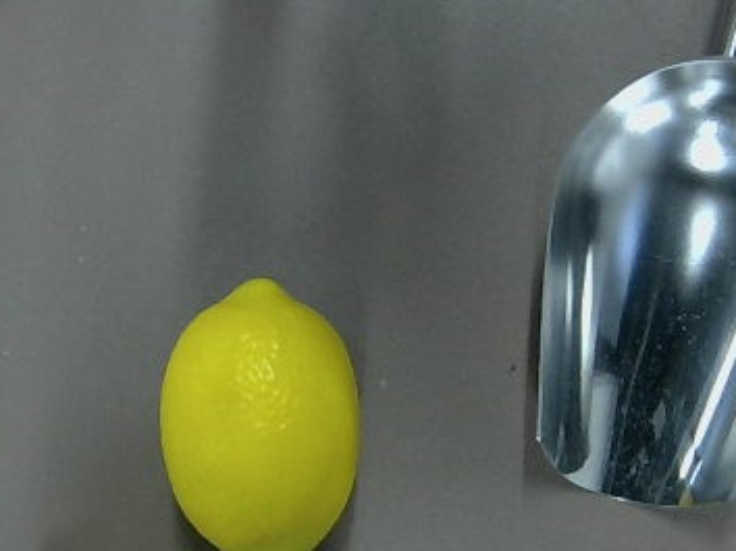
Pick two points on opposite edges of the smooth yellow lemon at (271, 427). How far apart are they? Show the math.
Real span ≈ 6.1 cm
Endpoints: (161, 427), (358, 427)
Span in pixels = 358 - 161 = 197 px
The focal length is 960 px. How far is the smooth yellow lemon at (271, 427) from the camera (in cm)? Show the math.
Depth = focal length * real span / span in pixels = 960 * 6.1 / 197 = 29.7 cm
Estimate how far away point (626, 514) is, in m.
0.33
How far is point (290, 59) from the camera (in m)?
0.36
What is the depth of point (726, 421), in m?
0.31
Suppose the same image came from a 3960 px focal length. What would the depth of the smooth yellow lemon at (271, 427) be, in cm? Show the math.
Depth = focal length * real span / span in pixels = 3960 * 6.1 / 197 = 122.6 cm
